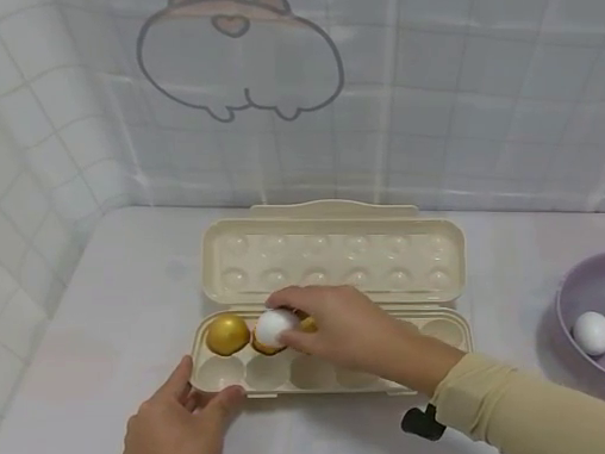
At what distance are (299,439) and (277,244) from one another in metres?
0.25

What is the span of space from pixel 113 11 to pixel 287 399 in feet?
1.50

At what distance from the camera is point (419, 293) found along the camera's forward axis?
63.7cm

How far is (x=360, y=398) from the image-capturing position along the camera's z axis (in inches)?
22.42

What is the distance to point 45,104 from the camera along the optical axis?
28.07 inches

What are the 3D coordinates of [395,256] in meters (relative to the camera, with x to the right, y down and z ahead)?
(0.109, 0.037, 0.650)

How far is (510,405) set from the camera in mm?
373

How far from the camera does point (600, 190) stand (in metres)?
0.72

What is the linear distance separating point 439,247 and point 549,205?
0.735 feet

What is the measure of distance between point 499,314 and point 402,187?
0.760 feet

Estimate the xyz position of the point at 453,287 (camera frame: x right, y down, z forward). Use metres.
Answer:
(0.176, 0.076, 0.630)

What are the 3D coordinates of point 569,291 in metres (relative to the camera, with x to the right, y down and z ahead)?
(0.314, 0.081, 0.608)

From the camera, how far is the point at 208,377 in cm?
59.3

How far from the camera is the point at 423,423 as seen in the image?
0.47 meters

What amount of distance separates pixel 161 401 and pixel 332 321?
7.13 inches

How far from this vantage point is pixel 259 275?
2.196 ft

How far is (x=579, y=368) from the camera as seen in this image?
568 millimetres
